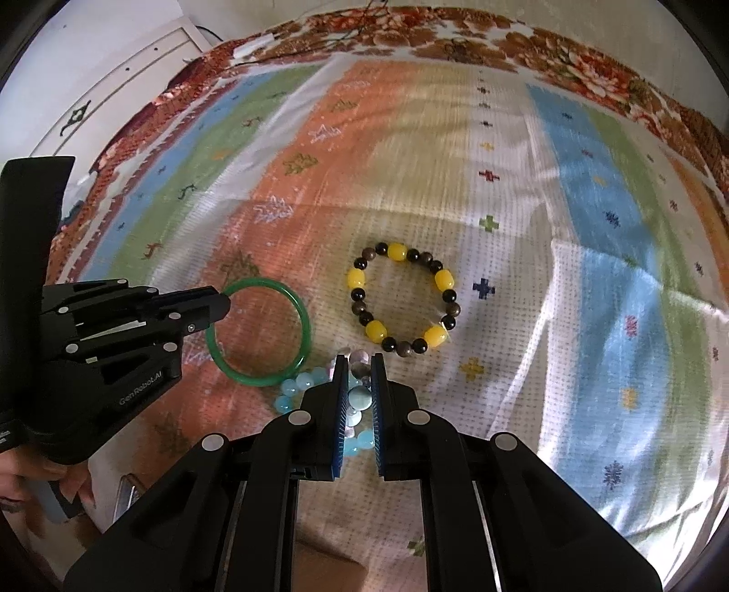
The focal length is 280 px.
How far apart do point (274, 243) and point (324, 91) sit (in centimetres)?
30.1

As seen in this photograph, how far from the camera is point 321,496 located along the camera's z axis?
0.448 ft

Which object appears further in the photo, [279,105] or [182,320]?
[279,105]

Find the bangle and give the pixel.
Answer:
(305, 328)

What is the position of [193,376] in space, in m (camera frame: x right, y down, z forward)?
(-0.129, 0.059, 0.178)

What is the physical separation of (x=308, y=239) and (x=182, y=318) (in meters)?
0.123

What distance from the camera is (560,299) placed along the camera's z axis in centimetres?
16.5

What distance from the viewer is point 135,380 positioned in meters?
0.074

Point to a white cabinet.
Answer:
(114, 78)

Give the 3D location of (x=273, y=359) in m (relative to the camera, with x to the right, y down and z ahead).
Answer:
(-0.061, 0.042, 0.181)

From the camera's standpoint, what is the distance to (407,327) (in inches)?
6.98

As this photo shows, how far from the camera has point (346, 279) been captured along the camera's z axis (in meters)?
0.194

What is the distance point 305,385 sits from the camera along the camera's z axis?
168 millimetres

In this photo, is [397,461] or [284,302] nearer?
[397,461]

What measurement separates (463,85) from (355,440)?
46.5cm

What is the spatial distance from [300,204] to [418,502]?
0.816ft

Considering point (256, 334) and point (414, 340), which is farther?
point (256, 334)

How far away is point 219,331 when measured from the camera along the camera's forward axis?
195 mm

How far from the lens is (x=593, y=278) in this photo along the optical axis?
6.46 inches
